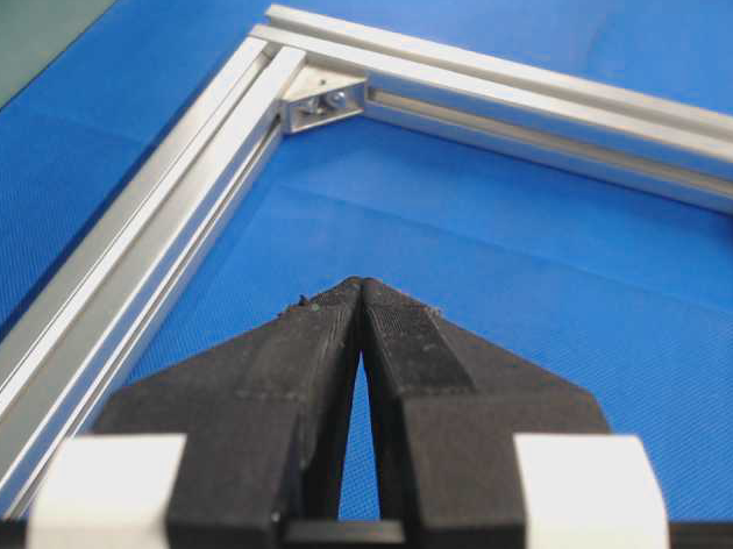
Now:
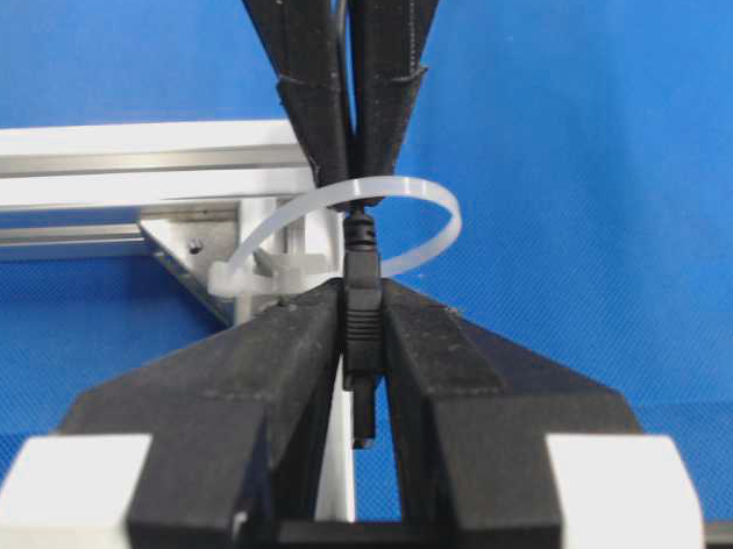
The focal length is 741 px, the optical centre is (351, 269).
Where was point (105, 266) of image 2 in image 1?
[698, 212]
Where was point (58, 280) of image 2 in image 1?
[666, 210]
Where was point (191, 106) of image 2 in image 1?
out of view
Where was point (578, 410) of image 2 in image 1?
on the gripper
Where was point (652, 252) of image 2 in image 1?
out of view
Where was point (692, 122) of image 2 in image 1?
out of view
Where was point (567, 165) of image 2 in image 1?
out of view
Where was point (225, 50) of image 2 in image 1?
out of view
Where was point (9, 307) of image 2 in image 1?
[633, 215]
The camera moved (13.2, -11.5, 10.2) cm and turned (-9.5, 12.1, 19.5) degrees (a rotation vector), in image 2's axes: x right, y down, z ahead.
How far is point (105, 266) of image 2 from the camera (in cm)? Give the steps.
Same point in image 1: (698, 212)
Lens distortion: small
Corrected for the turn = (698, 212) rotated by (9.5, -12.1, -19.5) degrees = (477, 11)
Parallax in x = 477 − 105 = 372 px
Pixels from centre = 477 − 351 = 126 px
Depth = (focal length × move right − pixels from centre × move ahead) / parallax = (741 × 13.2 − 126 × 10.2) / 372 = (9781.2 − 1285.2) / 372 = 8496 / 372 = 22.8 cm
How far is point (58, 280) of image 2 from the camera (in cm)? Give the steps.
Same point in image 1: (666, 210)
Lens distortion: small
Corrected for the turn = (666, 210) rotated by (9.5, -12.1, -19.5) degrees = (448, 18)
Parallax in x = 448 − 58 = 390 px
Pixels from centre = 448 − 351 = 97 px
Depth = (focal length × move right − pixels from centre × move ahead) / parallax = (741 × 13.2 − 97 × 10.2) / 390 = (9781.2 − 989.4) / 390 = 8791.8 / 390 = 22.5 cm
